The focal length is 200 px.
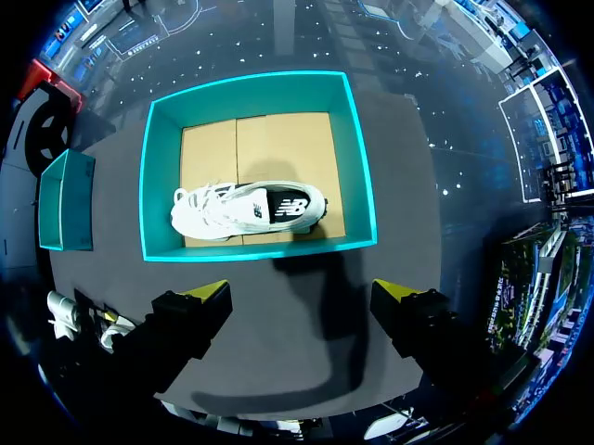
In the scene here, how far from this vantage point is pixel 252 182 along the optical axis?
1.294 ft

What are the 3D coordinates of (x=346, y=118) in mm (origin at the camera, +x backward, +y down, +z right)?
(-309, -167, 79)

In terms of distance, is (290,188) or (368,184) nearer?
(368,184)

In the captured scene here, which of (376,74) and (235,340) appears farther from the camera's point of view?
(376,74)

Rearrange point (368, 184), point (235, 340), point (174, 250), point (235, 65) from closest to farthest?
point (368, 184) → point (174, 250) → point (235, 340) → point (235, 65)

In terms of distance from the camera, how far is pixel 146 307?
0.360 metres

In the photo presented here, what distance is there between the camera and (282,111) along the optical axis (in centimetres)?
39.4

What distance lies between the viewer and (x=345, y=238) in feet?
1.136

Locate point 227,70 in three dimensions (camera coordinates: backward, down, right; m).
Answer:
(-0.410, -0.395, -0.203)

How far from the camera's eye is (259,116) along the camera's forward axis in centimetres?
40.0

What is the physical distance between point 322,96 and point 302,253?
0.307 m

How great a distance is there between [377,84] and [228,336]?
0.759m

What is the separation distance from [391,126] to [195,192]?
1.558 ft

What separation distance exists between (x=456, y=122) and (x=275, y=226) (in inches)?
26.45

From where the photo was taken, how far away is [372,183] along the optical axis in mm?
418

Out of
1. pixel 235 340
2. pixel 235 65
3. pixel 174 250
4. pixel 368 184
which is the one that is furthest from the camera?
pixel 235 65

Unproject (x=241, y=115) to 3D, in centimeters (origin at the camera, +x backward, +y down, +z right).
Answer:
(-38.4, -21.9, -13.2)

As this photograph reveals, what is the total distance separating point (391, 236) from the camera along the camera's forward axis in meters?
0.415

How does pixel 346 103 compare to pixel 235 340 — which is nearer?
pixel 346 103

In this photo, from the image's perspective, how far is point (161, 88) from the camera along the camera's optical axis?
393mm

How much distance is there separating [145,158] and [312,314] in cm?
45.4

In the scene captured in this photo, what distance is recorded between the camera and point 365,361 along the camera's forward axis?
1.287 ft

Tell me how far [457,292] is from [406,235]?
0.995 feet
